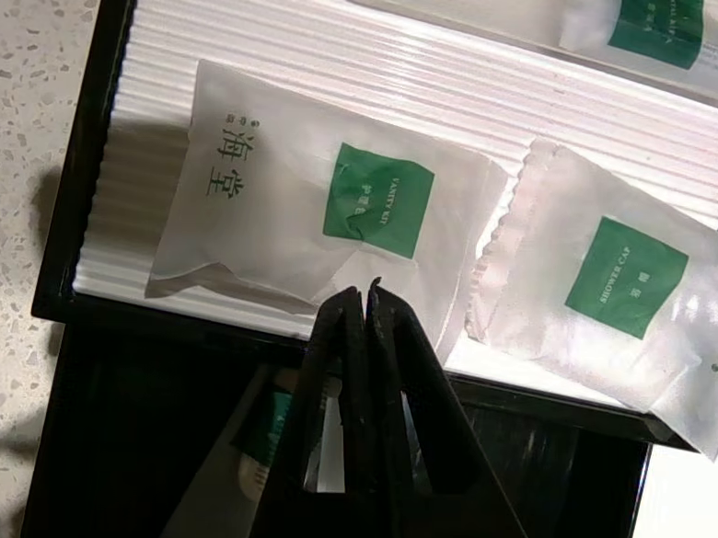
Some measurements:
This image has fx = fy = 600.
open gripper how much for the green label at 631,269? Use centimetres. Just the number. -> 2.8
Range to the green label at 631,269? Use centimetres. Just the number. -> 18.2
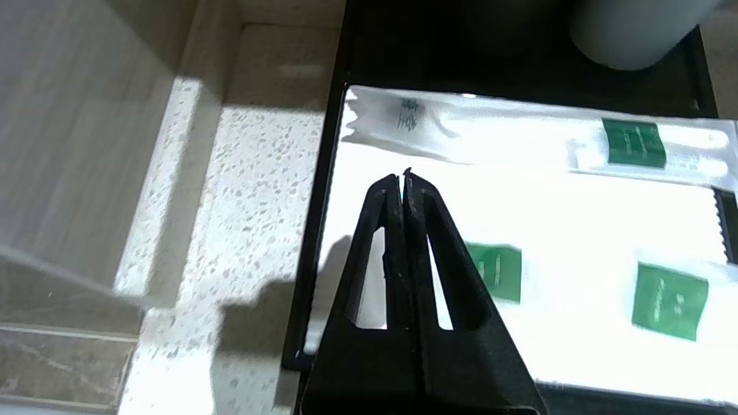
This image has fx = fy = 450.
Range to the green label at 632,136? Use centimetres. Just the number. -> 24.2
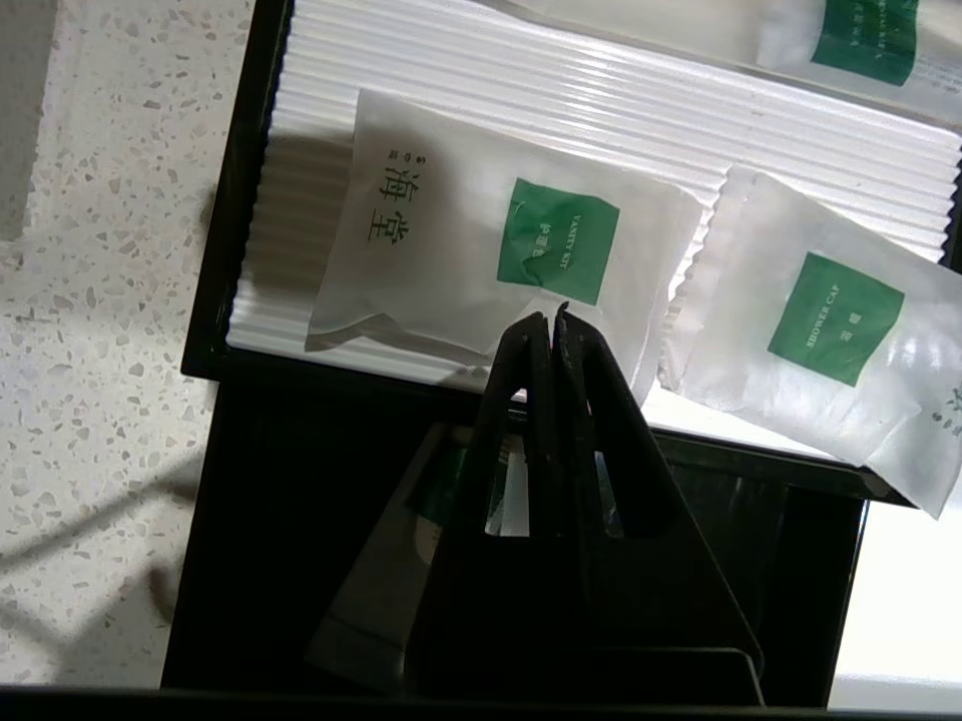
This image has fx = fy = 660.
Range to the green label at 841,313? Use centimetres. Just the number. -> 17.9
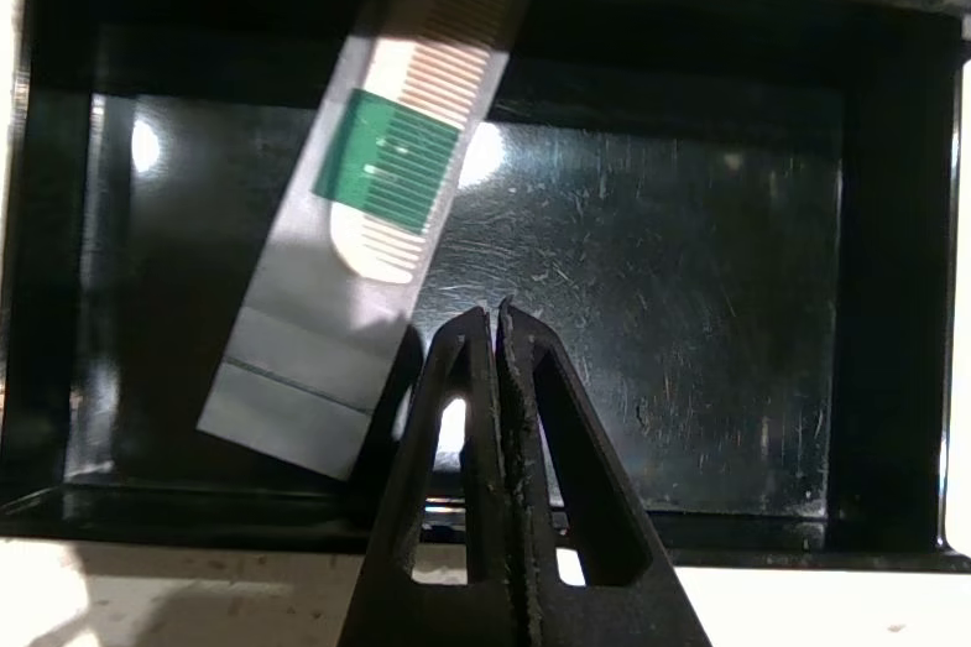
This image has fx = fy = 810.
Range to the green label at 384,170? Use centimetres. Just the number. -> 20.2
